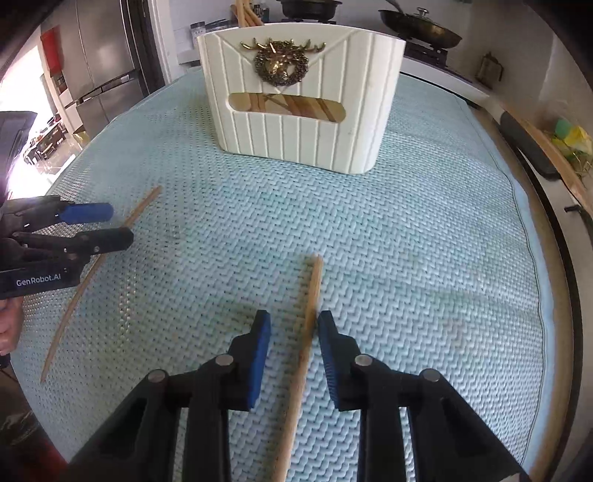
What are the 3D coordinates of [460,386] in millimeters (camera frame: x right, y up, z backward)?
(110, -85, -100)

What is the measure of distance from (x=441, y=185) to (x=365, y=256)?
0.431ft

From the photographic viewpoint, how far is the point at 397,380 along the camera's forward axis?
0.064 metres

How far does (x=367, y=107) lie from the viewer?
0.417ft

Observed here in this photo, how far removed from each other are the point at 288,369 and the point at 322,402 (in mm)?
27

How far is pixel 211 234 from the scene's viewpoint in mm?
156

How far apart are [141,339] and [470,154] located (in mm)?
419

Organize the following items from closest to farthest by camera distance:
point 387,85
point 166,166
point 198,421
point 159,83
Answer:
point 198,421, point 387,85, point 166,166, point 159,83

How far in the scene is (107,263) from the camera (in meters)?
0.144

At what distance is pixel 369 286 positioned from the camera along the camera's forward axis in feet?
0.451

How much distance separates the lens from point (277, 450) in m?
0.090

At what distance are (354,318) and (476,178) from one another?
0.241m

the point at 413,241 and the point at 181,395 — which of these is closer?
the point at 181,395

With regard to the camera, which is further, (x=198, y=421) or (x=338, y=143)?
(x=338, y=143)

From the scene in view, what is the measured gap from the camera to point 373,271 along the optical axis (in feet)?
0.469

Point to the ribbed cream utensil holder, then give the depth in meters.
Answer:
[300,100], 0.138 meters

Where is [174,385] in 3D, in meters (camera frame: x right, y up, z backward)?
(-0.042, -0.046, -0.064)

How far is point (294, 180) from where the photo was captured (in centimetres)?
18.1
